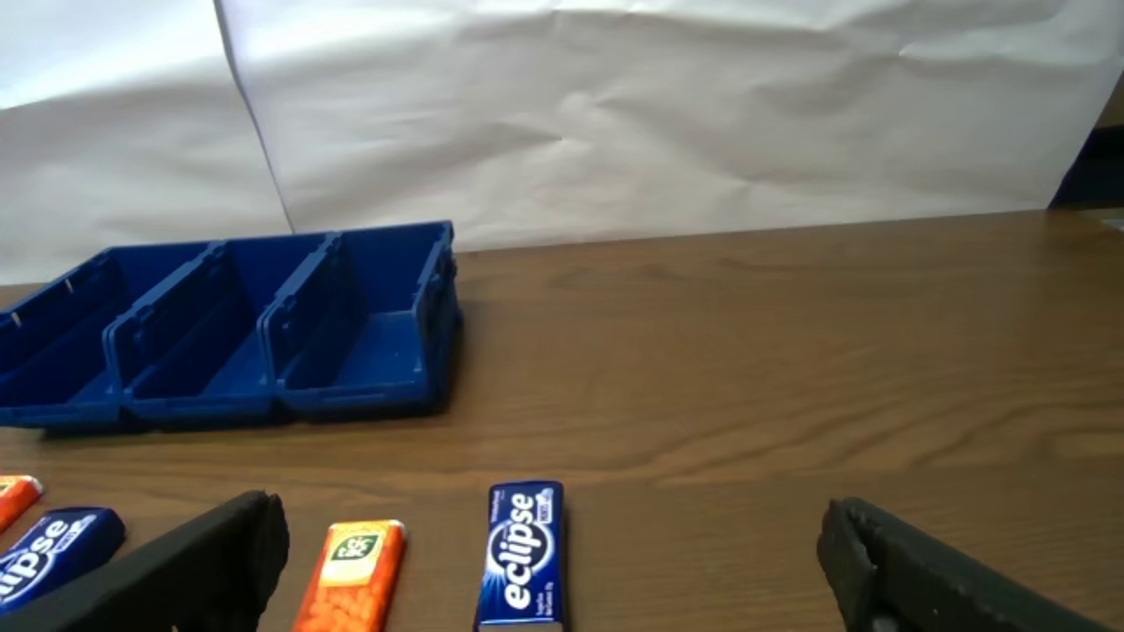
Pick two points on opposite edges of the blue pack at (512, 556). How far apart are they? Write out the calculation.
Real size ≈ 3.3 cm
Edge pixels: (487, 556), (559, 556)
Apparent size = 559 - 487 = 72 px
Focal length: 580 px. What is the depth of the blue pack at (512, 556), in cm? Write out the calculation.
Depth = focal length × real size / apparent size = 580 × 3.3 / 72 = 26.6 cm
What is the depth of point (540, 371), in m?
0.426
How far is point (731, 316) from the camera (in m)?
0.472
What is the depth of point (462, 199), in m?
0.567
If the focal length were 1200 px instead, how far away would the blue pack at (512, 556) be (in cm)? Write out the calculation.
Depth = focal length × real size / apparent size = 1200 × 3.3 / 72 = 55.0 cm
